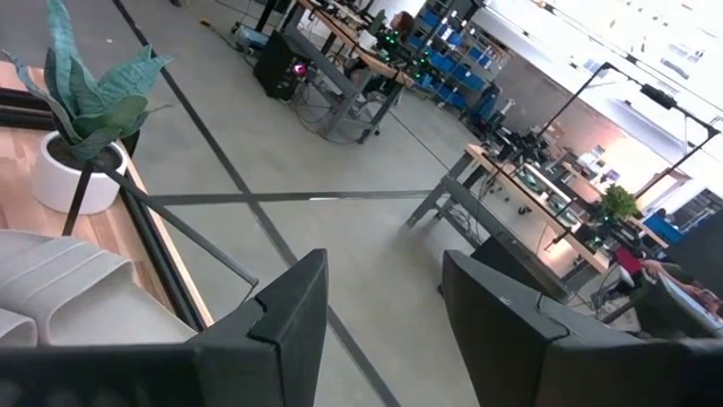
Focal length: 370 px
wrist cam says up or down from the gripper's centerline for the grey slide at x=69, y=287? Down
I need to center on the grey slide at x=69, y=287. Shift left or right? Left
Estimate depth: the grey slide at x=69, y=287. 12.8 inches
